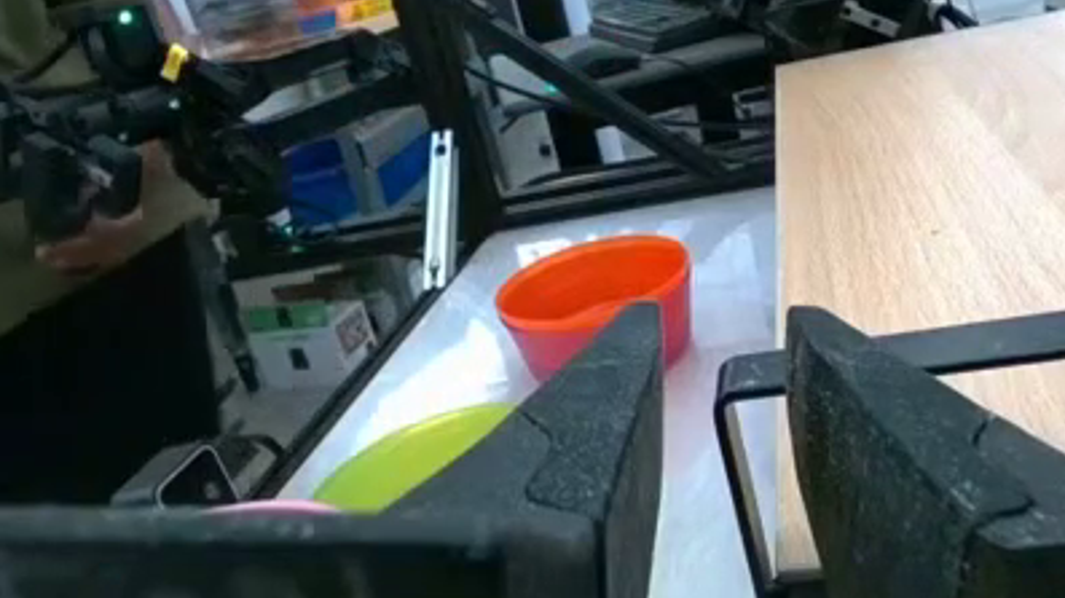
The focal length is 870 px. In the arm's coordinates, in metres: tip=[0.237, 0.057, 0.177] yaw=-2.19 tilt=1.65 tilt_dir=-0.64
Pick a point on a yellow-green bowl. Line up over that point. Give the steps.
Yellow-green bowl: pixel (425, 446)
Going straight down, the gripper lands at: (788, 554)
Error right in the picture ≈ -0.161 m
Error up in the picture ≈ 0.264 m
Picture right, in the arm's axes = (cos(yaw), sin(yaw)) = (cos(-2.19), sin(-2.19)) = (-0.580, -0.814)
Picture up, in the arm's axes = (-sin(yaw), cos(yaw)) = (0.814, -0.580)
Move = error right * picture right + error up * picture up = -0.161 * (-0.580, -0.814) + 0.264 * (0.814, -0.580) = (0.308, -0.022) m
New position = tip + move = (0.237, 0.057) + (0.308, -0.022) = (0.545, 0.035) m
Distance to move = sqrt(0.308^2 + (-0.022)^2) = 0.309 m
Already lined up (within 0.02 m)? 0.309 >= 0.02, so no
